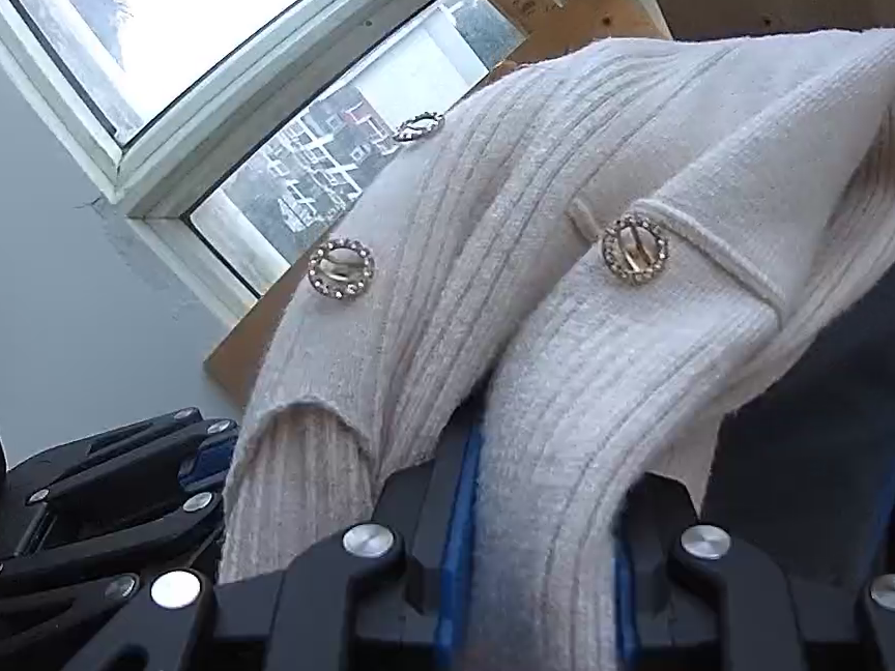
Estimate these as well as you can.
How much is the width of the gold button near (634,243) (cm)? -> 1.1
